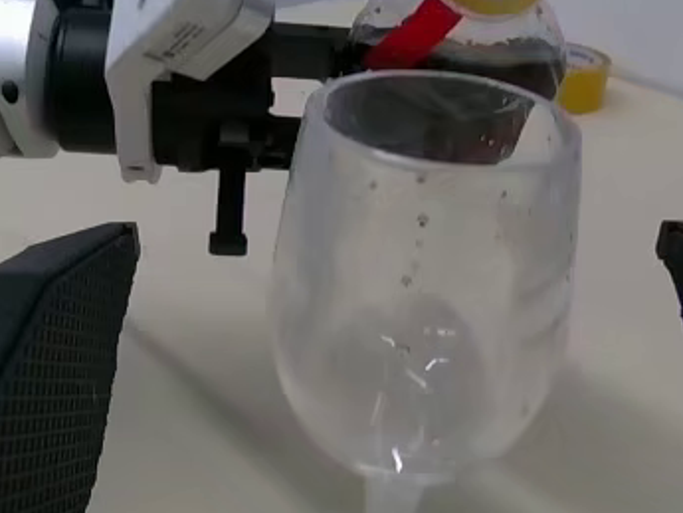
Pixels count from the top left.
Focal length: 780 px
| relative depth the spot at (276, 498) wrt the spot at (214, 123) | 66 mm. |
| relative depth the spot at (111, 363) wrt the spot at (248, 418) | -249 mm. |
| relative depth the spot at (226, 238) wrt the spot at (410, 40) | 47 mm. |
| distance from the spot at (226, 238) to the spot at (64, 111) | 68 mm. |
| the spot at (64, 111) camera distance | 249 mm. |
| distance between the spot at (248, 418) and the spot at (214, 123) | 148 mm. |
